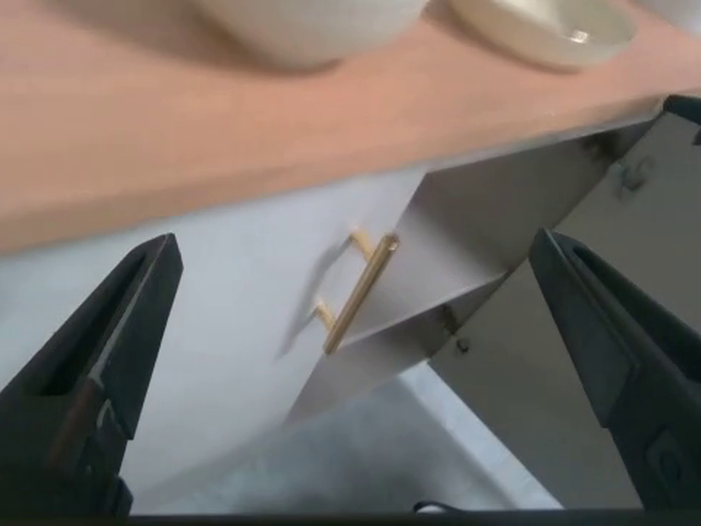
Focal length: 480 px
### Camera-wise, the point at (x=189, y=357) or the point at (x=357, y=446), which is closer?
the point at (x=189, y=357)

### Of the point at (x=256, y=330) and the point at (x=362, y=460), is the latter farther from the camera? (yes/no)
yes

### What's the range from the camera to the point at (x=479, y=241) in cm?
around 85.1cm

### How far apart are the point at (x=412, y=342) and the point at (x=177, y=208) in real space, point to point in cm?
around 88.6cm

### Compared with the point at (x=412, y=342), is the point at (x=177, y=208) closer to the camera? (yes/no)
yes

